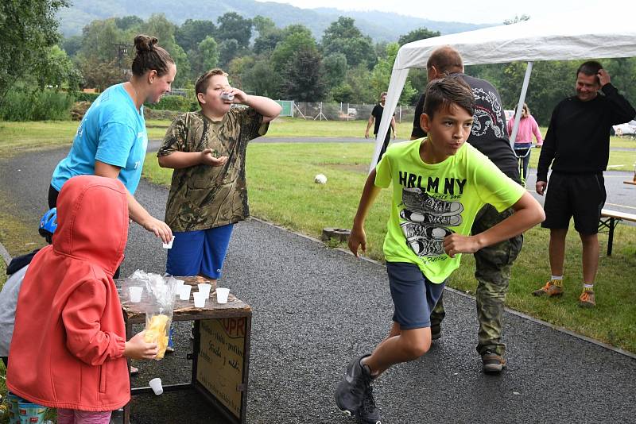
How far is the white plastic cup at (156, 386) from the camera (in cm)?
424.2
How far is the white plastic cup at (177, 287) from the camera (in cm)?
386.3
